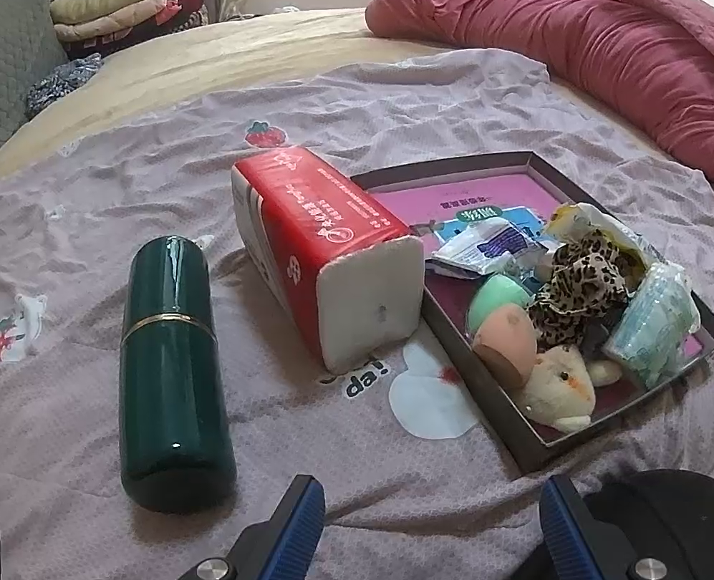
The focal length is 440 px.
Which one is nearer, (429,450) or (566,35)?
(429,450)

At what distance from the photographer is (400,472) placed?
0.780ft

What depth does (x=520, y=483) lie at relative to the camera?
0.724ft

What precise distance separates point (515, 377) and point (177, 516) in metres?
0.219

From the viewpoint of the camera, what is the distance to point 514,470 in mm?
237

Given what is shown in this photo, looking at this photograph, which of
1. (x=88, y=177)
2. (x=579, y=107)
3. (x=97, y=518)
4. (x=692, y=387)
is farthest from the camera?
(x=579, y=107)

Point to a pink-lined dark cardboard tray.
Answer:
[592,438]

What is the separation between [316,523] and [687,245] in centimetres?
48.7

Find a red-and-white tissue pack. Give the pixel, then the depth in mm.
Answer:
(327, 244), 256 mm

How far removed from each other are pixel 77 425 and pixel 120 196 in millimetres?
331

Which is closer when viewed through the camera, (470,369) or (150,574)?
(150,574)

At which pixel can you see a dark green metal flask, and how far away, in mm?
[173, 369], 233 mm

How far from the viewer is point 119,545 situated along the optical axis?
0.670 feet

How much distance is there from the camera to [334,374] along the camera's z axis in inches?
11.47

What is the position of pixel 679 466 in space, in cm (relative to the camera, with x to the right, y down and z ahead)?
(24.2, 12.7, 24.5)

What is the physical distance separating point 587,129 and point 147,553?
741 mm

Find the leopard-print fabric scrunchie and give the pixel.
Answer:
[578, 287]

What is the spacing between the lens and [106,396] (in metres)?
0.284

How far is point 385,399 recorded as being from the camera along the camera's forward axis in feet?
0.903

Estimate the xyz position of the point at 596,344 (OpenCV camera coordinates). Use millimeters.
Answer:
(155, 32, 254)

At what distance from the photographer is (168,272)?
295 mm
